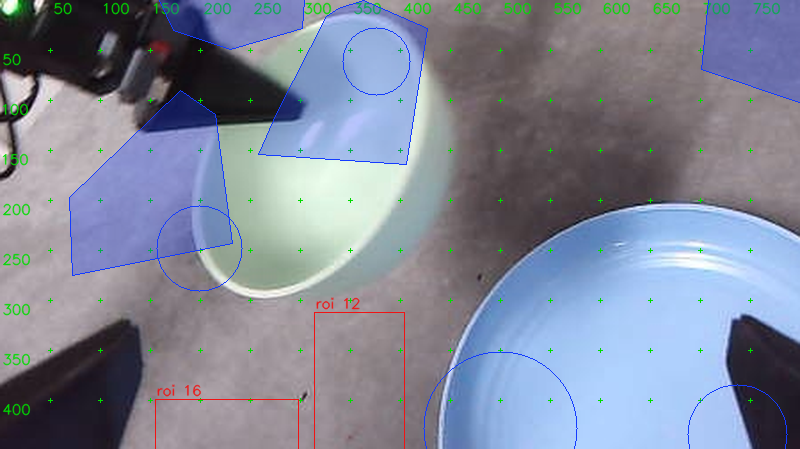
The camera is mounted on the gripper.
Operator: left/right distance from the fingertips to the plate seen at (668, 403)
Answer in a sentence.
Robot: The side offset from the fingertips to the plate seen at (668, 403) works out to 4.1 inches right.
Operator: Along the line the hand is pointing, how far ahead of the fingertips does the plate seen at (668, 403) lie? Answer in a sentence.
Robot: Along the gripper's pointing direction, the plate seen at (668, 403) lies ahead of the fingertips by 7.4 inches.
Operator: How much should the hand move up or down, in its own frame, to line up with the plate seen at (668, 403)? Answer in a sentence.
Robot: The up/down offset of the plate seen at (668, 403) from the tool axis, in the gripper's own frame, is 6.3 inches down.
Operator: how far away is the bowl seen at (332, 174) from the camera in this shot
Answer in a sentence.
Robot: Looking through the camera, the bowl seen at (332, 174) is about 16.5 inches away.
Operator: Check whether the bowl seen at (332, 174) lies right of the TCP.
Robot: No
